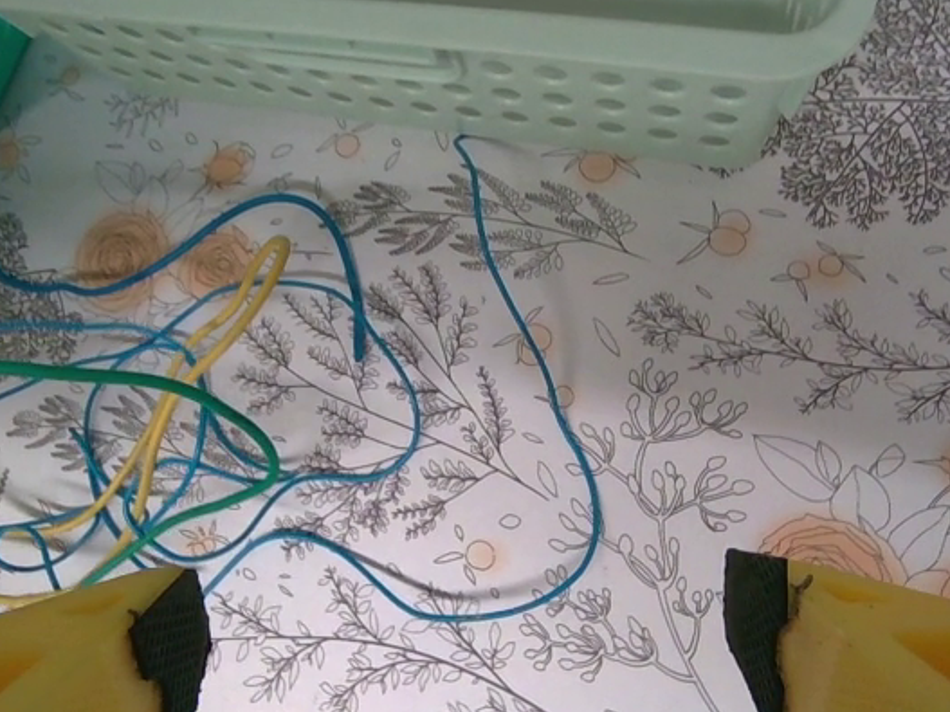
Operator: If the photo were rotated a quarter turn clockwise, would the white basket @ (619, 24) end up nearer the top or bottom?
Robot: Bottom
Operator: Which half of a non-mirrored copy of this photo contains the part of the white basket @ (619, 24), right or left?
Robot: Right
